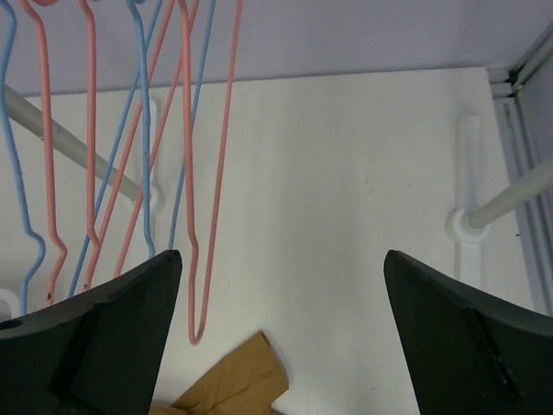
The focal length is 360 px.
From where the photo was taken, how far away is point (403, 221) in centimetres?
55.8

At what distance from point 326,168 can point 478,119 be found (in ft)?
0.86

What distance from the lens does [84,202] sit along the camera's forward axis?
615mm

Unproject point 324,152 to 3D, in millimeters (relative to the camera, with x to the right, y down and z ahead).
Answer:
(80, -92, 603)

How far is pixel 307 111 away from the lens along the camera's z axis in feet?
2.06

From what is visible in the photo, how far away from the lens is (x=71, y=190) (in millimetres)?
628

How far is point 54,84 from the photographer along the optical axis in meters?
0.66

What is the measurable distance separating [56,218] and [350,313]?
0.51 metres

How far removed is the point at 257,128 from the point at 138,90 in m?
0.24

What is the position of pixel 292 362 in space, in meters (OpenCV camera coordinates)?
(0.023, 0.225, 0.517)

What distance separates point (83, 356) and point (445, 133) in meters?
0.63

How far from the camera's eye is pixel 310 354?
51.7 centimetres

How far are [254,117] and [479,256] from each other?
1.395 ft

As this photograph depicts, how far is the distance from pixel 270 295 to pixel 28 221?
41.3cm

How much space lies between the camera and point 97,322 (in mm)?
85

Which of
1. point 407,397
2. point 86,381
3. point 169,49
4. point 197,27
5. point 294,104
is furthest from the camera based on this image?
point 294,104

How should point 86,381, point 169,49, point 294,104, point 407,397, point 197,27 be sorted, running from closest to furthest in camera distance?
point 86,381 < point 407,397 < point 197,27 < point 169,49 < point 294,104

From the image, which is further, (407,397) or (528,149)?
(528,149)

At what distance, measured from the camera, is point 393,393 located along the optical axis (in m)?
0.49

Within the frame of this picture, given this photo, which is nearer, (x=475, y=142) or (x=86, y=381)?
(x=86, y=381)

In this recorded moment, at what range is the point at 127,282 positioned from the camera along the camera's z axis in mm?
107

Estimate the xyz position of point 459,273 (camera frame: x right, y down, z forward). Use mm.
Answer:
(273, 98, 523)

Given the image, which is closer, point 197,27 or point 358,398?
point 358,398
